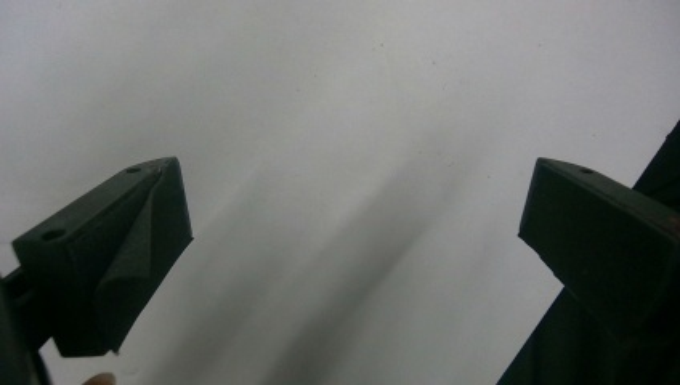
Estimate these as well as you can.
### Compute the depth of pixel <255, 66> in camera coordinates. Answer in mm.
In camera coordinates, pixel <255, 66> has a depth of 120 millimetres.

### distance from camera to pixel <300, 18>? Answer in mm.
The camera is separated from pixel <300, 18> by 123 millimetres.

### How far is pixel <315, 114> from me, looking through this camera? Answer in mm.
The distance from the camera to pixel <315, 114> is 124 millimetres.

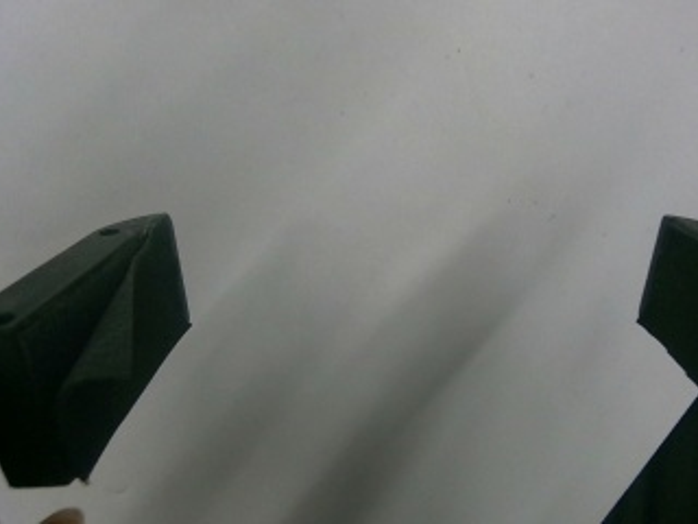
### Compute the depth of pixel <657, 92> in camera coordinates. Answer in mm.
In camera coordinates, pixel <657, 92> has a depth of 128 millimetres.

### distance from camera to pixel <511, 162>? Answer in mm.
The camera is separated from pixel <511, 162> by 126 millimetres.

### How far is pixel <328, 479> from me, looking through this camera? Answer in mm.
The distance from the camera to pixel <328, 479> is 126 millimetres.

